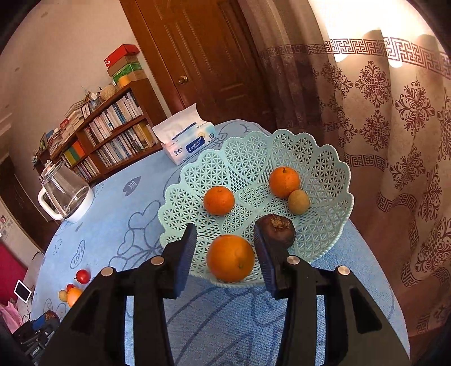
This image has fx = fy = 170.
The wider of the tissue pack and the small tan fruit located at (298,201) in real life is the tissue pack.
the depth move for the tissue pack to reach the orange located at (230,258), relative to the camera, is closer
In this picture, the tissue pack is positioned, with respect to the small tan fruit located at (298,201), to the left.
The depth of the small tan fruit located at (298,201) relative to the orange located at (230,258), from the camera's perspective: farther.
Which way the pale green lattice basket located at (324,158) moves to reach the orange located at (230,258), left or right in the image: left.
the depth move for the tissue pack to reach the pale green lattice basket located at (324,158), relative to the camera, is closer
